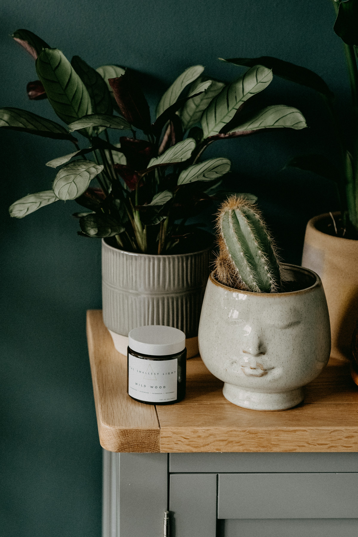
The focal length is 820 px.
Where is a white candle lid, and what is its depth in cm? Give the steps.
Location: (156, 340)
Edges: (128, 339), (184, 341)
Apparent size = sqrt((184 - 128)^2 + (341 - 339)^2) = 56 px
True size ≈ 6.4 cm
Distance = focal length * true size / apparent size = 820 * 6.4 / 56 = 93.7 cm
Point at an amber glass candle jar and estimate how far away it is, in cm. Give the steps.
Location: (156, 364)
Edges: (155, 325), (157, 404)
Apparent size = sqrt((157 - 155)^2 + (404 - 325)^2) = 79 px
True size ≈ 8.9 cm
Distance = focal length * true size / apparent size = 820 * 8.9 / 79 = 92.4 cm
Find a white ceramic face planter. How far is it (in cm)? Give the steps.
Location: (266, 341)
Edges: (218, 377), (323, 293)
Apparent size = sqrt((323 - 218)^2 + (377 - 293)^2) = 134 px
True size ≈ 14.9 cm
Distance = focal length * true size / apparent size = 820 * 14.9 / 134 = 91.2 cm
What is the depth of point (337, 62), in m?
1.16
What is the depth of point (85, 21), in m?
1.11
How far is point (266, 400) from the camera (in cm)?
92.6
